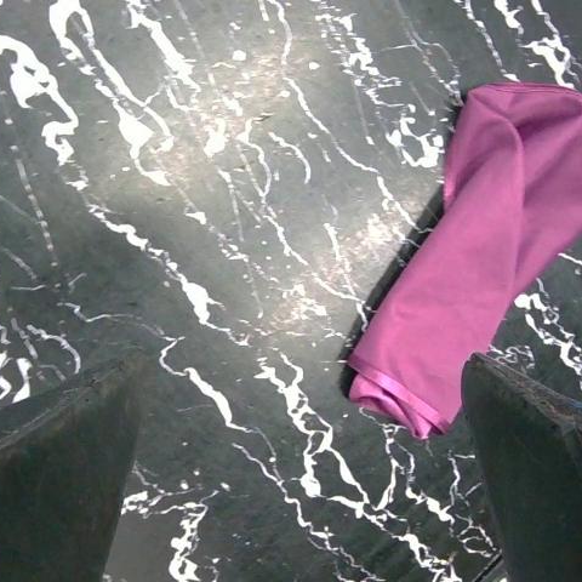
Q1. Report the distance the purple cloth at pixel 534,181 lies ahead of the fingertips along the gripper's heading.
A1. 21.5 centimeters.

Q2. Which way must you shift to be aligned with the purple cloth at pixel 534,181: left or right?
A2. Right.

